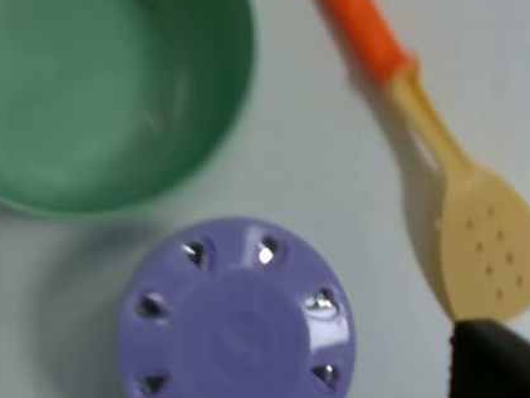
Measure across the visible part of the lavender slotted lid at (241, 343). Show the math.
Real size ≈ 6.9 cm
Opposite edges: (118, 343), (354, 343)
Apparent size = 354 - 118 = 236 px
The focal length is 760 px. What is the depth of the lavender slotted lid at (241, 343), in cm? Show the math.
Depth = focal length × real size / apparent size = 760 × 6.9 / 236 = 22.2 cm
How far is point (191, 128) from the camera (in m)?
0.28
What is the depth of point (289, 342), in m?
0.22
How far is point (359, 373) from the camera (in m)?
0.28
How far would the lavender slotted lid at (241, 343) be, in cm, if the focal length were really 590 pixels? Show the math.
Depth = focal length × real size / apparent size = 590 × 6.9 / 236 = 17.2 cm
